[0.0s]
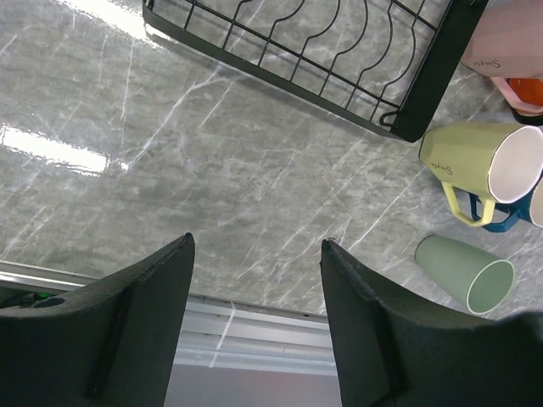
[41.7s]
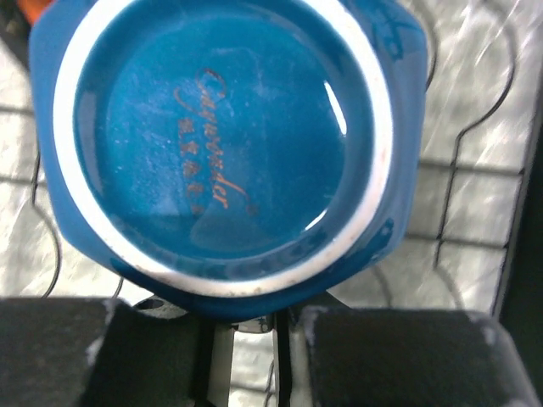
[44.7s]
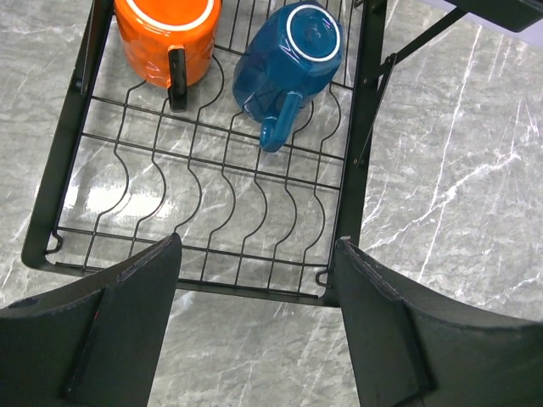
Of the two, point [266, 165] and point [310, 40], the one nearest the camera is point [310, 40].
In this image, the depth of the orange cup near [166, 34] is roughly 25 centimeters.
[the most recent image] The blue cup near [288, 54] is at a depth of 26 centimeters.
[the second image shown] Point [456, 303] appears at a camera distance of 18 centimeters.
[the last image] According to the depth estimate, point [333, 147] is 41 centimeters from the camera.
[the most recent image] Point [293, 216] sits 39 centimeters from the camera.
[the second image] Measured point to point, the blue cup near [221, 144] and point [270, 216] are 2 centimeters apart.
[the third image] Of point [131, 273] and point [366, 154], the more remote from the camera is point [366, 154].
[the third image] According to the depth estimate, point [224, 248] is 36 centimeters from the camera.
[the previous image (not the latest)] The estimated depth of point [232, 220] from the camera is 7 centimeters.
